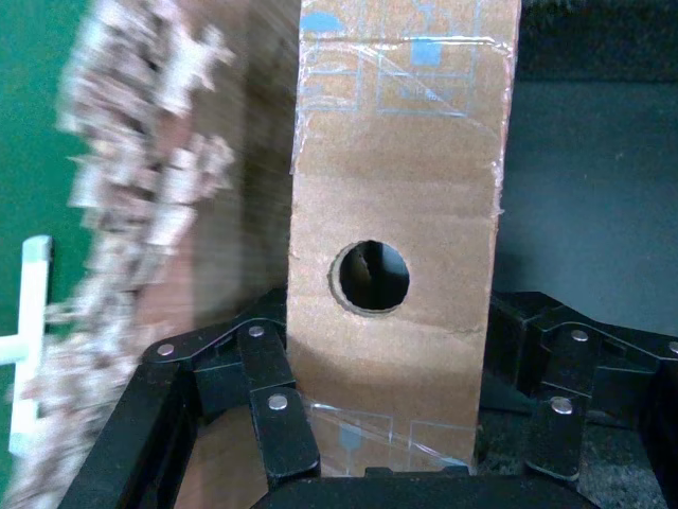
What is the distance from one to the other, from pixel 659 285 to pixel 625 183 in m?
0.07

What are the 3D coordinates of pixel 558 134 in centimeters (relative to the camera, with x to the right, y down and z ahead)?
(15.3, -8.4, 31.4)

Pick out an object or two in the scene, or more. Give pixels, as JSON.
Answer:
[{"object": "box", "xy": [391, 212]}]

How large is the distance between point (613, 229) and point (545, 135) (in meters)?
0.08

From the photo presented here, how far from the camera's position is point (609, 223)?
0.31 m

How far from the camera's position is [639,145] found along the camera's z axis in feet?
0.99

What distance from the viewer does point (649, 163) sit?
0.30 meters

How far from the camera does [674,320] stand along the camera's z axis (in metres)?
0.30

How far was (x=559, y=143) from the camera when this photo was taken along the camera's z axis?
12.37 inches

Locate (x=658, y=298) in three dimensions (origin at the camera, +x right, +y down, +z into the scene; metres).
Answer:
(0.218, 0.030, 0.301)

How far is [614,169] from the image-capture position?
306 mm

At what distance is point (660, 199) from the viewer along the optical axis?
300mm

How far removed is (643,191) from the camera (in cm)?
30.2
